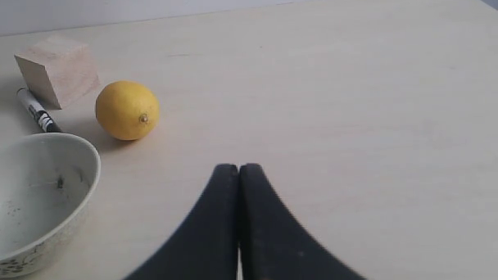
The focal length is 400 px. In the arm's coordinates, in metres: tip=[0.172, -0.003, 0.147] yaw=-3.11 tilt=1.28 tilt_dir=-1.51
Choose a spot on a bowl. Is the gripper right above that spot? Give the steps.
Bowl: at (34, 182)
Spot straight below the gripper: below the picture
Error right in the picture ≈ -0.192 m
Error up in the picture ≈ 0.158 m
Picture right, in the arm's axes = (cos(yaw), sin(yaw)) = (cos(-3.11), sin(-3.11)) = (-1.000, -0.032)
Picture up, in the arm's axes = (-sin(yaw), cos(yaw)) = (0.032, -1.000)
Move = error right × picture right + error up × picture up = -0.192 × (-1.000, -0.032) + 0.158 × (0.032, -1.000) = (0.197, -0.152) m
Target = tip + move = (0.172, -0.003) + (0.197, -0.152) = (0.369, -0.155) m
Length of the move = √(0.197² + (-0.152)²) = 0.249 m
Lined up (within 0.02 m)? 0.249 ≥ 0.02, so no
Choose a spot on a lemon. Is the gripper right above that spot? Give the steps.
Lemon: at (127, 106)
Spot straight below the gripper: below the picture
Error right in the picture ≈ -0.115 m
Error up in the picture ≈ 0.220 m
Picture right, in the arm's axes = (cos(yaw), sin(yaw)) = (cos(-3.11), sin(-3.11)) = (-1.000, -0.032)
Picture up, in the arm's axes = (-sin(yaw), cos(yaw)) = (0.032, -1.000)
Move = error right × picture right + error up × picture up = -0.115 × (-1.000, -0.032) + 0.220 × (0.032, -1.000) = (0.122, -0.216) m
Target = tip + move = (0.172, -0.003) + (0.122, -0.216) = (0.294, -0.219) m
Length of the move = √(0.122² + (-0.216)²) = 0.248 m
Lined up (within 0.02 m)? 0.248 ≥ 0.02, so no
